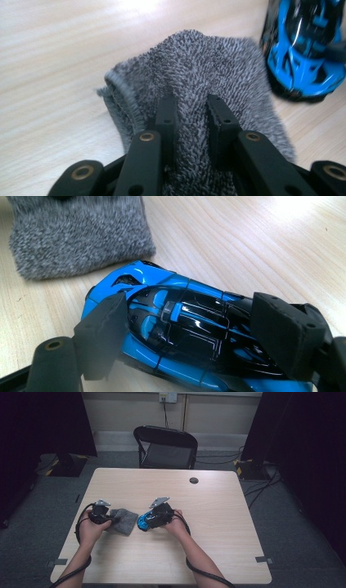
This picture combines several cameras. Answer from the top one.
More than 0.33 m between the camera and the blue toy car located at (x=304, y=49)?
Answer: No.
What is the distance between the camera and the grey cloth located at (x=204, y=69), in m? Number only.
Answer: 0.088
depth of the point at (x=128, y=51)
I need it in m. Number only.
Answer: 0.151
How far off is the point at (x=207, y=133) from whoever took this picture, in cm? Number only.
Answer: 7.8
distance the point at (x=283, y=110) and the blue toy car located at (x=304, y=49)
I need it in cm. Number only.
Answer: 5.2
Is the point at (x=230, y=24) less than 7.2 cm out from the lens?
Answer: No.
